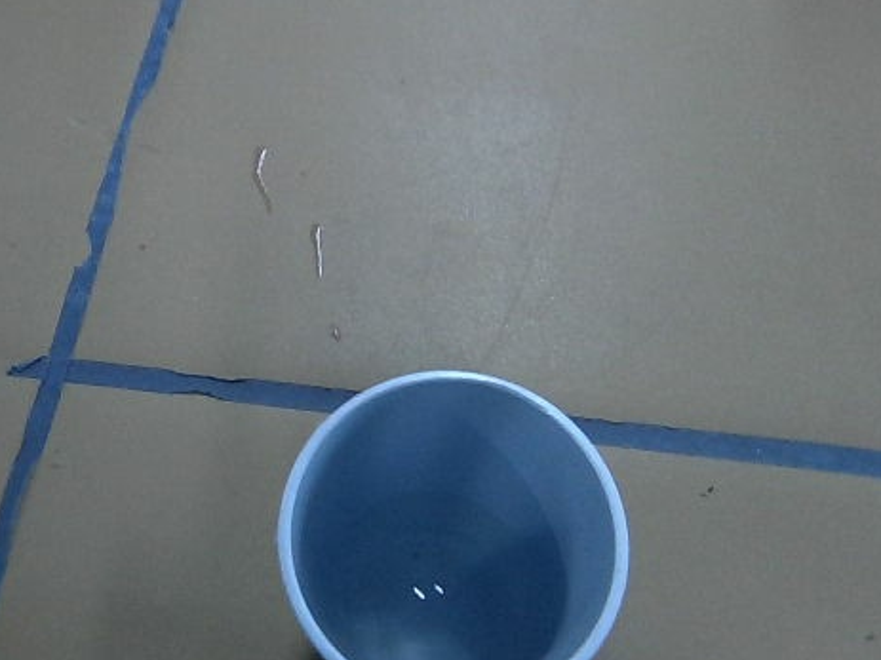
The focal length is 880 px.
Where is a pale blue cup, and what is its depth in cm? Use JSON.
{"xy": [453, 537], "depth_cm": 28.7}
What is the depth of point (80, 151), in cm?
38.2
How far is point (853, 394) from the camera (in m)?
0.316
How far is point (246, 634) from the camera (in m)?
0.290
